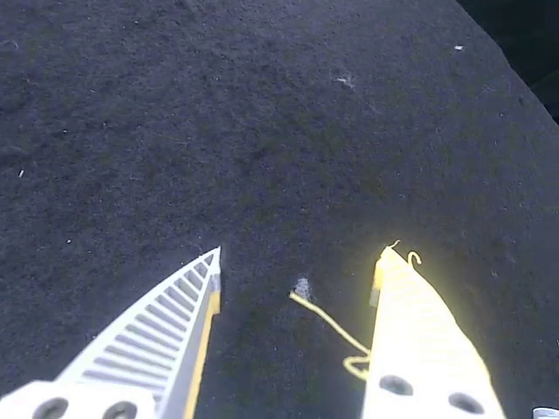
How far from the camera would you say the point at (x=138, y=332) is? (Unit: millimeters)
95 mm
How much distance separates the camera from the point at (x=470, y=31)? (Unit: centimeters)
36.8 cm
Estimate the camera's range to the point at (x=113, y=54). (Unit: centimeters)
21.0 cm
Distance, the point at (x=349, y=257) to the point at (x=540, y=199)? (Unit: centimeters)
19.5 cm
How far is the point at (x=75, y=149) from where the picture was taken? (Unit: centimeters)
18.2 cm
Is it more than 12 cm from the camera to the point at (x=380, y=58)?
Yep
